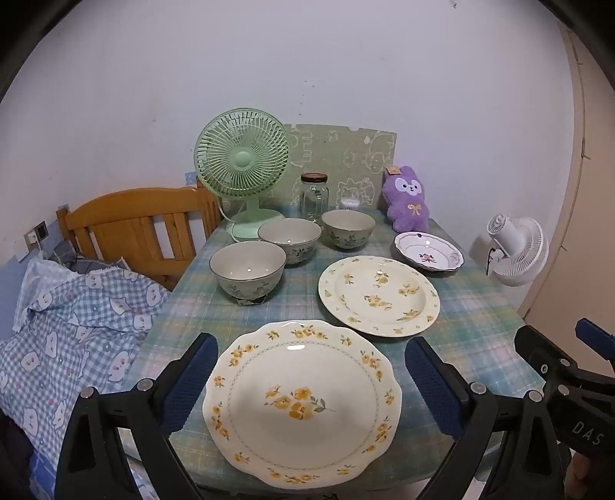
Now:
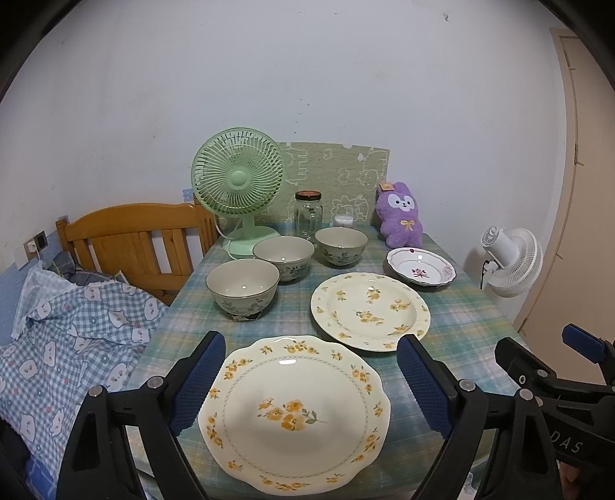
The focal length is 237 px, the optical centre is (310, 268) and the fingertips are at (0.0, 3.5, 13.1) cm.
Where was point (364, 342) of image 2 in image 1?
[374, 327]
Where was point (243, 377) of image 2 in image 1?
[249, 364]
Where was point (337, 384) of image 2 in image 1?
[346, 370]
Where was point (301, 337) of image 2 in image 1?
[308, 322]
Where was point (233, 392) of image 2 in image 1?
[238, 380]
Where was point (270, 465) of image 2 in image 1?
[277, 457]
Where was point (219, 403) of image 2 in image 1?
[224, 391]
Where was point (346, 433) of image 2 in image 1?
[356, 422]
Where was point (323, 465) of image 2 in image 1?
[333, 456]
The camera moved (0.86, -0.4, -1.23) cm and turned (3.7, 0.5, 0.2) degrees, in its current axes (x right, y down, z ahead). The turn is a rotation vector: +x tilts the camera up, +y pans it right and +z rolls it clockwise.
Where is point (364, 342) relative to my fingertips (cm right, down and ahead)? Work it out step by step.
Same point in image 1: (374, 327)
Lens distortion: small
With the camera's turn undone = (374, 327) rotated by (-3.7, -0.5, -0.2) degrees = (373, 343)
Disparity in x = 373 - 364 = 9 px, too small to triangulate
Depth ≈ 31.5 cm
Right of the camera ≈ 7.6 cm
Down from the camera ≈ 10.3 cm
From the fingertips = (right, down, depth) - fingertips = (7.6, 10.3, 31.5) - (0.0, 3.5, 13.1) = (7.6, 6.8, 18.4) cm
Is that point where the fingertips would close? no
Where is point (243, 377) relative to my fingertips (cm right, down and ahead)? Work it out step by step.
Same point in image 1: (249, 364)
Lens distortion: too large to triangulate
Depth ≈ 27.7 cm
Right of the camera ≈ -8.7 cm
Down from the camera ≈ 14.2 cm
From the fingertips = (right, down, depth) - fingertips = (-8.7, 14.2, 27.7) - (0.0, 3.5, 13.1) = (-8.7, 10.7, 14.6) cm
Is that point where the fingertips would close? no
